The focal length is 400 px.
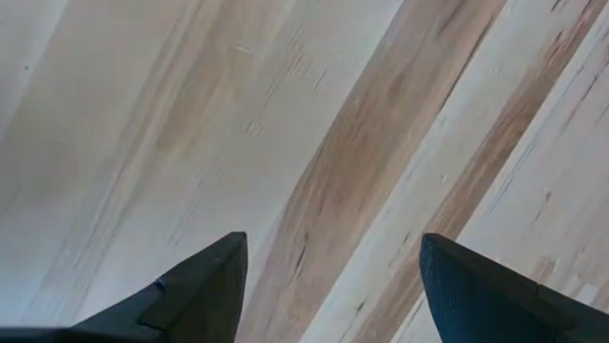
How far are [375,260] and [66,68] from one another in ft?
0.580

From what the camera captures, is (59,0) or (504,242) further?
(504,242)

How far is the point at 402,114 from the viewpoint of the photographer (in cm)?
19.6

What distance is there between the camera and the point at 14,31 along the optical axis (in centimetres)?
18.2

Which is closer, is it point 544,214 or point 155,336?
point 155,336

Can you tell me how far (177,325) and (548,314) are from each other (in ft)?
0.195

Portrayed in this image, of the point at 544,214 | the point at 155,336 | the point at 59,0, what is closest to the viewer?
the point at 155,336

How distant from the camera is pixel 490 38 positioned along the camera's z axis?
194mm

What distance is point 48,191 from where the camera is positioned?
19.1 cm

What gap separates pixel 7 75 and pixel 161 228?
10.0cm

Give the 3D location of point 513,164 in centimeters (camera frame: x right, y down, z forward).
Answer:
(10.8, -0.4, 20.3)

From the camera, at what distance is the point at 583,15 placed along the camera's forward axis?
195mm

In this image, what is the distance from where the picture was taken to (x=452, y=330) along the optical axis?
0.288ft

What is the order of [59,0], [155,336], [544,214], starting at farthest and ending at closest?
1. [544,214]
2. [59,0]
3. [155,336]

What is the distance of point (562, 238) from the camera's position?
0.686ft

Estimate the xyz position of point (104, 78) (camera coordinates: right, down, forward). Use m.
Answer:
(-0.094, -0.044, 0.187)

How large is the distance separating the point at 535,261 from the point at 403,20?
0.475ft

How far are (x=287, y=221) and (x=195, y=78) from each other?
0.270 ft

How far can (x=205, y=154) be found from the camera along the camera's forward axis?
0.634ft

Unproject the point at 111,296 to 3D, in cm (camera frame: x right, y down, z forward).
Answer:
(-9.9, 6.4, 19.9)

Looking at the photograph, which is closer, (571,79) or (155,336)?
(155,336)

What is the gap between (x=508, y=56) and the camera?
19.6 cm

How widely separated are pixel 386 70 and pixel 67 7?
0.495 feet
